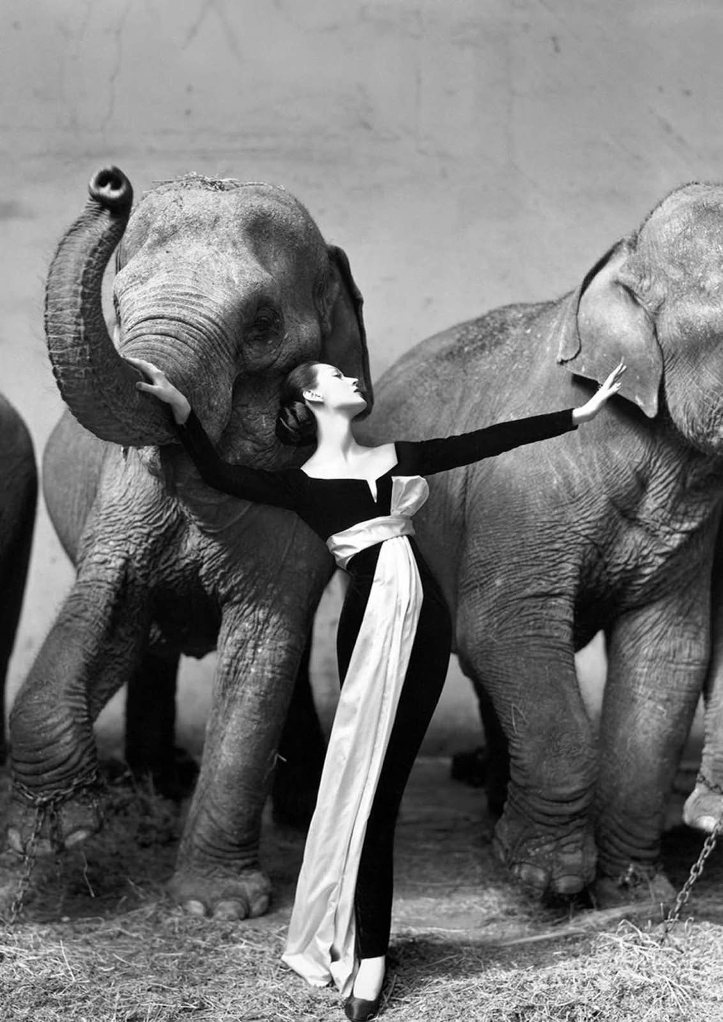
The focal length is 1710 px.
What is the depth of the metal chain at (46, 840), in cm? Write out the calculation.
Opposite edges: (7, 770), (6, 922)
Physical size ≈ 36.8 cm
Apparent size = sqrt((7 - 6)^2 + (922 - 770)^2) = 152 px
Depth = focal length * physical size / apparent size = 1710 * 36.8 / 152 = 414.0 cm
